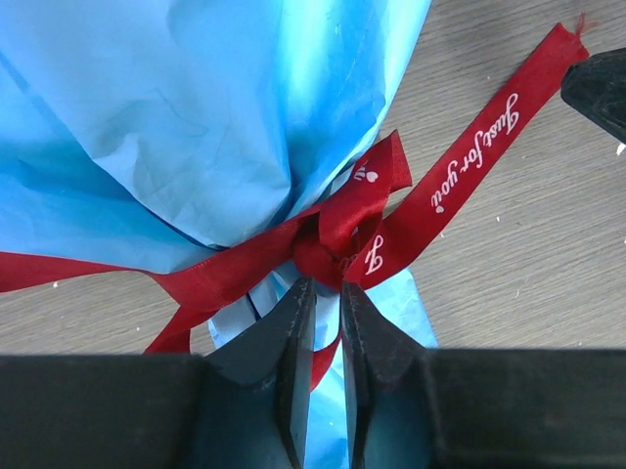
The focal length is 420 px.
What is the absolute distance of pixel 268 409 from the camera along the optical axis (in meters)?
0.050

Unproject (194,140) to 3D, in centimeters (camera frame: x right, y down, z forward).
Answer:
(-3.3, -2.6, 11.9)

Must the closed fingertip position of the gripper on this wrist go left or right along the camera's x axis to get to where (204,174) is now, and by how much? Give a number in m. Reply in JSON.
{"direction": "left", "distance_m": 0.037}

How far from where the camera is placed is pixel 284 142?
145 millimetres

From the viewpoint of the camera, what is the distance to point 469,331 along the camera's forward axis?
0.264m

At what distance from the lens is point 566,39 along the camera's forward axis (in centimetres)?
20.6

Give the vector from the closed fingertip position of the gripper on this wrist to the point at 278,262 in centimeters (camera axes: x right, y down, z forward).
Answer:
(-1.7, -0.8, 1.3)

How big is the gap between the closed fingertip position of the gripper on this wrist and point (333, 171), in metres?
0.041

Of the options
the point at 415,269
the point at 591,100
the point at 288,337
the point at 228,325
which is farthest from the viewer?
the point at 415,269

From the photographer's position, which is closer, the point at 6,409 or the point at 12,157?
the point at 6,409

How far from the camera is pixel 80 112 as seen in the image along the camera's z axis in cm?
10.2

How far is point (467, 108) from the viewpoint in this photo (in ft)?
0.697

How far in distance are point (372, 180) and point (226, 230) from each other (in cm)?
5.4

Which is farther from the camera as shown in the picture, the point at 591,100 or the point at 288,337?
the point at 591,100

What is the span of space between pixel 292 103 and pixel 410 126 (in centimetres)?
8.2

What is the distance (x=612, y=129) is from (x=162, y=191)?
141 mm

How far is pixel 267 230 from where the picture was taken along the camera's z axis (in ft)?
0.505

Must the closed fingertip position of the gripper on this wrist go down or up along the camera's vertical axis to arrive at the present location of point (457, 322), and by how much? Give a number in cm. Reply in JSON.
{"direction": "down", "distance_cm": 3.7}

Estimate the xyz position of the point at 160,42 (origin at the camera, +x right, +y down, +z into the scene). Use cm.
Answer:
(-3.1, -4.0, 8.8)

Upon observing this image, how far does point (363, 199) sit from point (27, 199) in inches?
4.15

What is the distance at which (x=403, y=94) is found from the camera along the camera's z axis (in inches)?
8.08

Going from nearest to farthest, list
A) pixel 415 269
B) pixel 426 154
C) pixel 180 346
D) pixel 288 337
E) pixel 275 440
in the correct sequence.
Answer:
pixel 275 440 < pixel 288 337 < pixel 180 346 < pixel 426 154 < pixel 415 269

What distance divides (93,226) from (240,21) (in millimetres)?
78

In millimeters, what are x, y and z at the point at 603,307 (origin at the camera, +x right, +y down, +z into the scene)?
(197, 49, 274)

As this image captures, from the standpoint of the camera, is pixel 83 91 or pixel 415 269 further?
pixel 415 269

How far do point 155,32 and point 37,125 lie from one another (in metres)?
0.074

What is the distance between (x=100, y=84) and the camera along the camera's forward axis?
96mm
